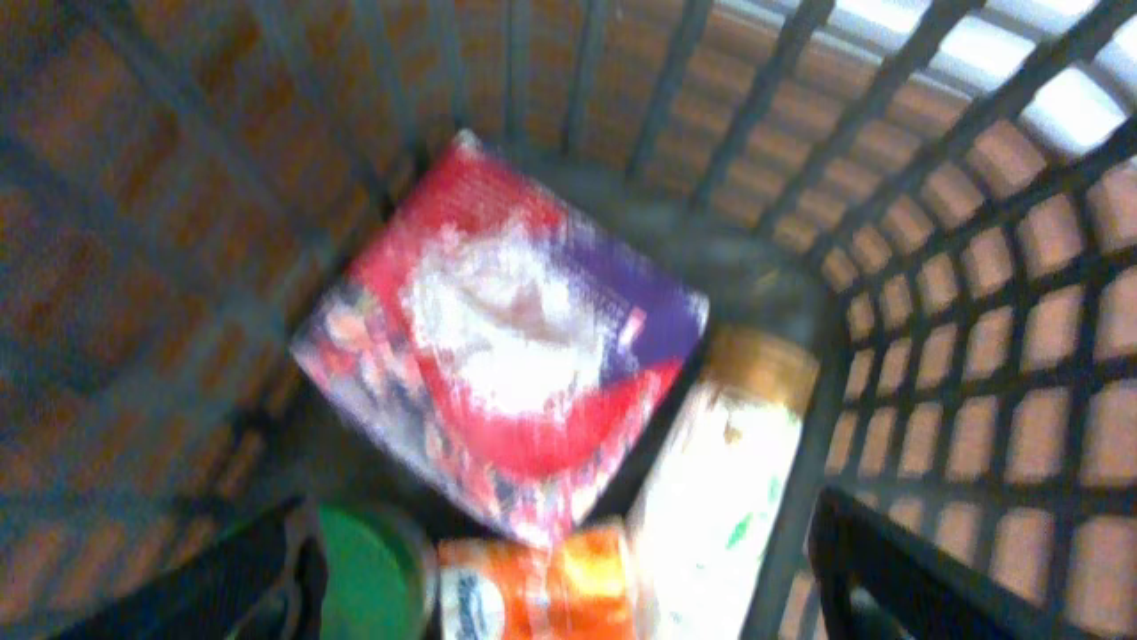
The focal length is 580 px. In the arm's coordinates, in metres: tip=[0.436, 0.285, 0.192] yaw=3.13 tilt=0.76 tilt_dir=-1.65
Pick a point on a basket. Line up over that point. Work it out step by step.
Basket: pixel (878, 184)
Where the gripper would land: (547, 513)
Gap right in the picture: about 0.134 m
Gap up in the picture: about 0.130 m
Picture right, in the arm's axes = (cos(yaw), sin(yaw)) = (cos(3.13), sin(3.13)) = (-1.000, 0.012)
Picture up, in the arm's axes = (-sin(yaw), cos(yaw)) = (-0.012, -1.000)
Move = gap right * picture right + gap up * picture up = 0.134 * (-1.000, 0.012) + 0.130 * (-0.012, -1.000) = (-0.136, -0.128) m
New position = tip + move = (0.436, 0.285) + (-0.136, -0.128) = (0.300, 0.157) m
Distance to move = sqrt((-0.136)^2 + (-0.128)^2) = 0.187 m
Already lined up (within 0.02 m)? 0.187 >= 0.02, so no
